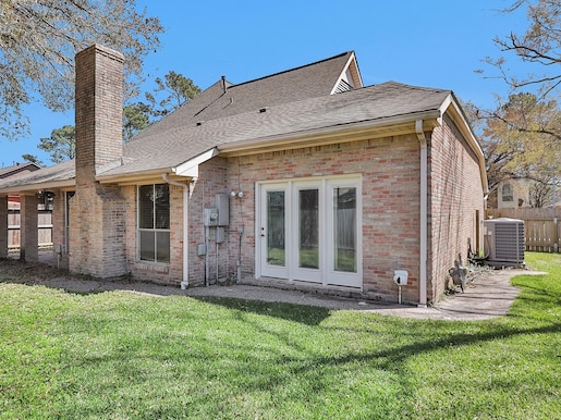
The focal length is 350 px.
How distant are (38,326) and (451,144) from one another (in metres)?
8.67

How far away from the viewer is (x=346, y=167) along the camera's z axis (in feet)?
23.1

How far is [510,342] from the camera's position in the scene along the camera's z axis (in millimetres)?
4581

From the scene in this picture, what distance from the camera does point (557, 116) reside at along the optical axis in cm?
1589

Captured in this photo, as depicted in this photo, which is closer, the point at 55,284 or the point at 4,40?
the point at 4,40

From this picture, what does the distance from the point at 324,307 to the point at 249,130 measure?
4942 millimetres

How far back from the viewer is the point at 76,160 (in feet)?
31.2

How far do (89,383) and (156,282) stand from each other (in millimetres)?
5477

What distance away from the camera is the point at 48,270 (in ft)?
33.6

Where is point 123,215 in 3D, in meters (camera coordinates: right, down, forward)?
(-4.22, 0.16, 9.23)

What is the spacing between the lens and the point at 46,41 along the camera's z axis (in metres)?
7.44

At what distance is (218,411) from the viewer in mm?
2823

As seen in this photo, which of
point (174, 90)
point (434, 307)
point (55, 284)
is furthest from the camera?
point (174, 90)

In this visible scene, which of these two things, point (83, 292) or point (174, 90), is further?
point (174, 90)

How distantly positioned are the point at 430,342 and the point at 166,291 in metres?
5.30

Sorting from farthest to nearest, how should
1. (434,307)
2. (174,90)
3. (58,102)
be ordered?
(174,90), (58,102), (434,307)

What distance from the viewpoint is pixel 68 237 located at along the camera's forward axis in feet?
35.8

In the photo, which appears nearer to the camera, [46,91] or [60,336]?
[60,336]

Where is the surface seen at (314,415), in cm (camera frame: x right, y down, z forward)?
(27, 165, 284)

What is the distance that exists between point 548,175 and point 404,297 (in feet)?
78.8

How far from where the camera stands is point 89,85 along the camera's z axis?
29.6 feet

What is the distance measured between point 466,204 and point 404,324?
268 inches

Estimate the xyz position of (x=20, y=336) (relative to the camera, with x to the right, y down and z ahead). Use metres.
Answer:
(-3.44, 1.68, 4.40)
